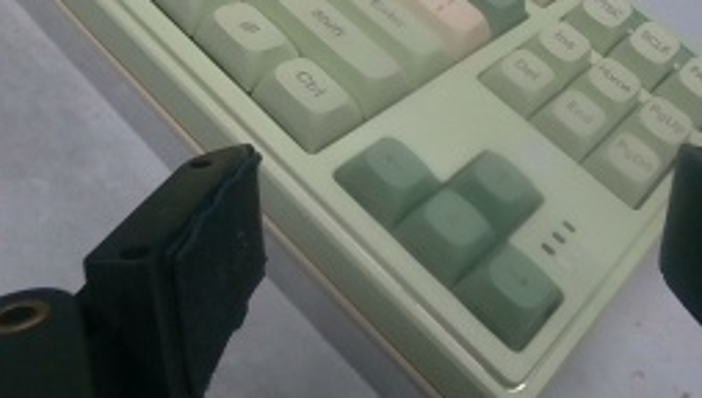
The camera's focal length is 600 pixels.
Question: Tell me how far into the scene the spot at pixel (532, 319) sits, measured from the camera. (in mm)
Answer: 127 mm

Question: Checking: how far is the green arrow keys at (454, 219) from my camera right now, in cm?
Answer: 13 cm

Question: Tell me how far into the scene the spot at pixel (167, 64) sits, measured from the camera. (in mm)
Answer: 154 mm

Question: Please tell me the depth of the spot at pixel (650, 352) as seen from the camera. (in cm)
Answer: 16 cm

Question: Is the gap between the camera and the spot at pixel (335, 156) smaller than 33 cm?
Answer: yep

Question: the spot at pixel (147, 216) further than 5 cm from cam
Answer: yep

